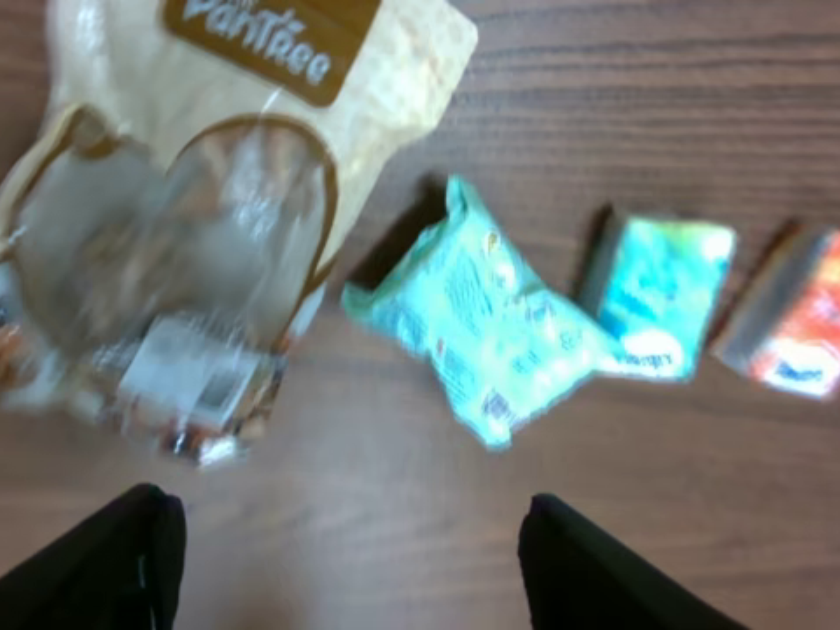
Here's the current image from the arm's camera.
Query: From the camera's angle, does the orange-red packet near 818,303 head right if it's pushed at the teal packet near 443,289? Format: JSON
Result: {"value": "no"}
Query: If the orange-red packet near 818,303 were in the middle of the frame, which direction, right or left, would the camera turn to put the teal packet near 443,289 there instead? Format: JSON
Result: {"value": "left"}
